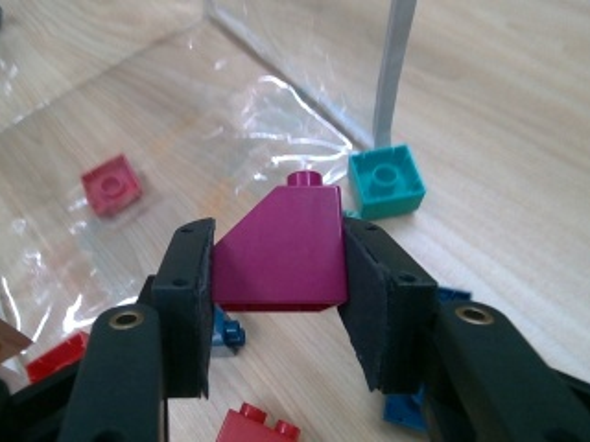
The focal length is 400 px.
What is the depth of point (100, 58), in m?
0.331
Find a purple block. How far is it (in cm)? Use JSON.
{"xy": [277, 262], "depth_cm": 9.7}
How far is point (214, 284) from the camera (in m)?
0.096
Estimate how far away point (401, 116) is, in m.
0.252
